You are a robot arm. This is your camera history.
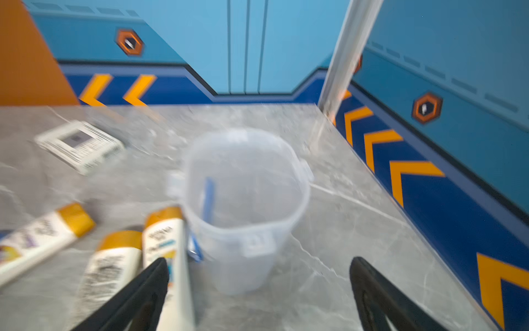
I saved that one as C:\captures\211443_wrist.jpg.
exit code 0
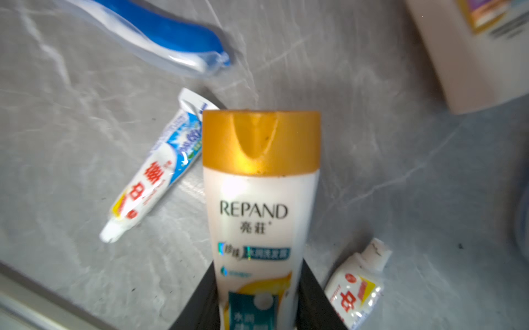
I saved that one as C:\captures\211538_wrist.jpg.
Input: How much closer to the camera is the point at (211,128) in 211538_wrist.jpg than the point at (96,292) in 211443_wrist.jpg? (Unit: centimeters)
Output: 10.0 centimetres
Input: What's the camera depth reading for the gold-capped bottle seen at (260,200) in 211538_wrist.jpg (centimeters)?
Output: around 5.9 centimetres
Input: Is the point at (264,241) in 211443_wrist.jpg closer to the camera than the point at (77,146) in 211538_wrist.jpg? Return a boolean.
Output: true
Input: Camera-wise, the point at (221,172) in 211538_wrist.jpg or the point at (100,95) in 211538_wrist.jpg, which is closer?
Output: the point at (221,172) in 211538_wrist.jpg
